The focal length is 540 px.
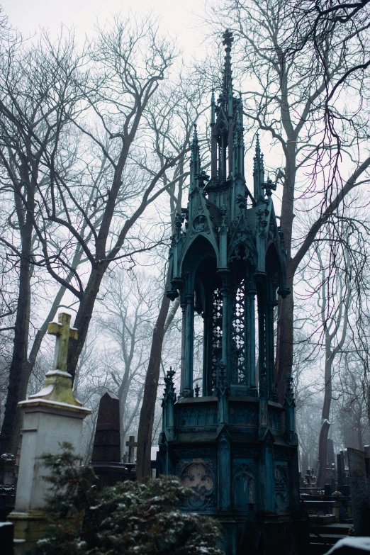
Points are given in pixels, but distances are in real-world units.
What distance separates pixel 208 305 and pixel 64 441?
517cm

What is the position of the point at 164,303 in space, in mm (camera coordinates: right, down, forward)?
(-655, 851, 17469)

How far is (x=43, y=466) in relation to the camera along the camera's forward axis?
573cm

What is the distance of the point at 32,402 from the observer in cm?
592

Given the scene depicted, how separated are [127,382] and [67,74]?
3448 cm

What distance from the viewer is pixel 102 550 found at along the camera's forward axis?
14.8 feet

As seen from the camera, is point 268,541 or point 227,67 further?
point 227,67

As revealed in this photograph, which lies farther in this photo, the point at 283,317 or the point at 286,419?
the point at 283,317

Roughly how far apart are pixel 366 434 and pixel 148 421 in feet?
175

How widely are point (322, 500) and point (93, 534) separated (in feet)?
43.7

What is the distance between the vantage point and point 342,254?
267 inches

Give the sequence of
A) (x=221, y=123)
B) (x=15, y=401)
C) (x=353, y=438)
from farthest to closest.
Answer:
1. (x=353, y=438)
2. (x=15, y=401)
3. (x=221, y=123)

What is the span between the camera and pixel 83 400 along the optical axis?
4734cm

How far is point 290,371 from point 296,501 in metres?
5.87

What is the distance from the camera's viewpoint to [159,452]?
8.26m

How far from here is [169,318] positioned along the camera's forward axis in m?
19.0

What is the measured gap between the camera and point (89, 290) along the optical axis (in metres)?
13.7

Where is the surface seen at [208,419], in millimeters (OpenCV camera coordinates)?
(350, 2151, 8172)

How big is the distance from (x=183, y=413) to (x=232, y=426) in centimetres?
83

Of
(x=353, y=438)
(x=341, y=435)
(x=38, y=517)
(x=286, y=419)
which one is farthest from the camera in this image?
(x=341, y=435)

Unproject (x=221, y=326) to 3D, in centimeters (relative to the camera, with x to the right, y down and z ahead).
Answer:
(67, 90, 994)

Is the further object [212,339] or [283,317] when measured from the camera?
[283,317]

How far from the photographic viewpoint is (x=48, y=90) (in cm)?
1374
